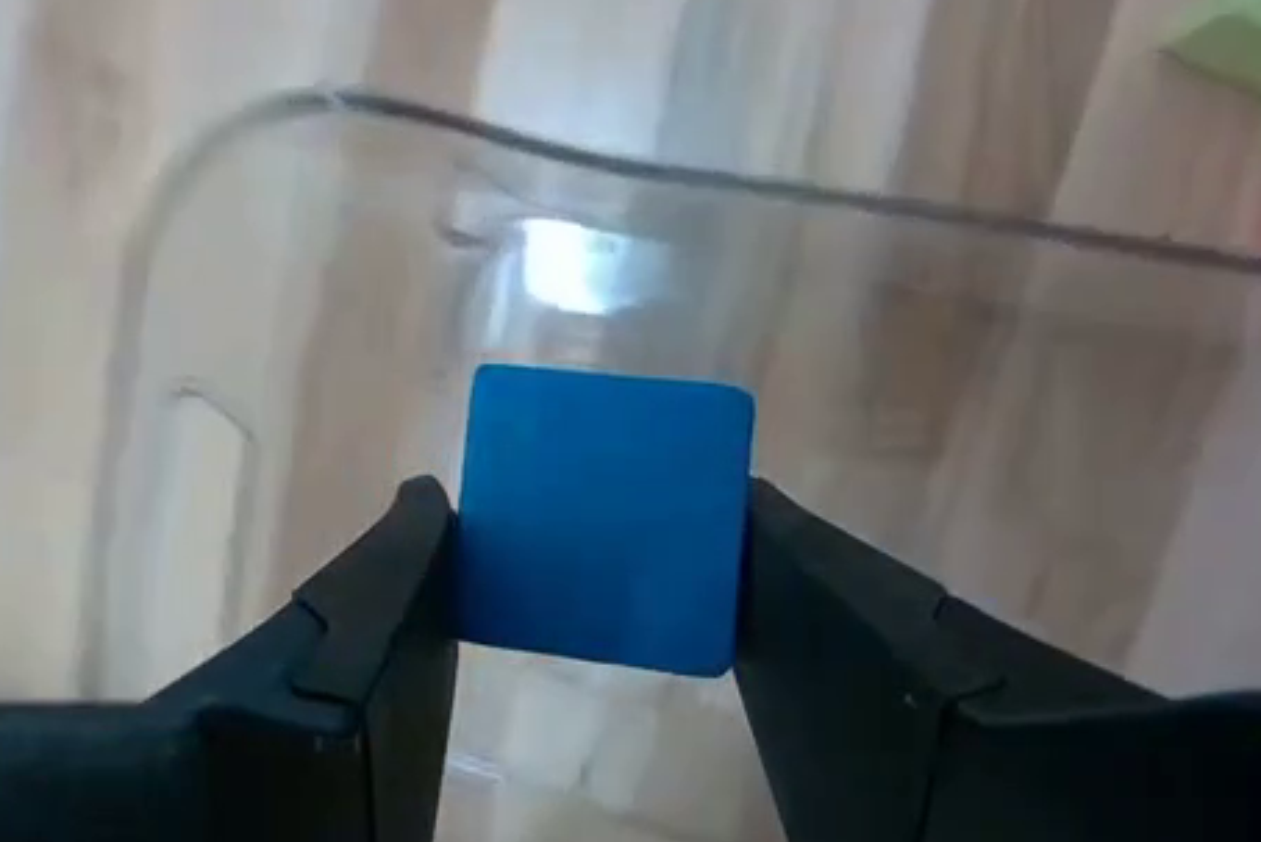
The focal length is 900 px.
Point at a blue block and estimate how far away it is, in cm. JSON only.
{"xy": [606, 473], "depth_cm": 9.5}
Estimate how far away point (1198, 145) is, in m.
0.189
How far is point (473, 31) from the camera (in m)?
0.222
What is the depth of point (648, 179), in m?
0.217
